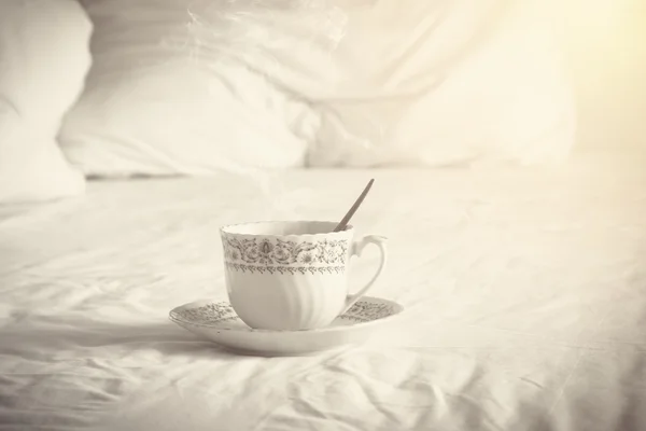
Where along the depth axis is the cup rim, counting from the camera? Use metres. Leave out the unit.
0.927
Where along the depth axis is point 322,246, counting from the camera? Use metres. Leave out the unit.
0.872
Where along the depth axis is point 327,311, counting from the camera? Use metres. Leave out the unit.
0.886
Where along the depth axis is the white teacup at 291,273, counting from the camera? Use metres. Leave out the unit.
0.869
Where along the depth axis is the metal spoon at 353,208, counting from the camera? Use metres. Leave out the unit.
0.913
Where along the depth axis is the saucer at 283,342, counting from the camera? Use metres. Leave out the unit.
0.842
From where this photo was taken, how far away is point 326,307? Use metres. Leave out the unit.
0.883
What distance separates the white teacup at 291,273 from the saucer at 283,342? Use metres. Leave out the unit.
0.048
